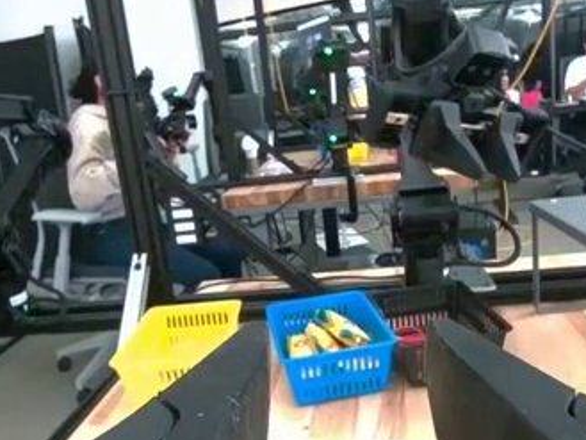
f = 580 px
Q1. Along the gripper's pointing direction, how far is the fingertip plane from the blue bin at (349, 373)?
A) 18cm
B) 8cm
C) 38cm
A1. C

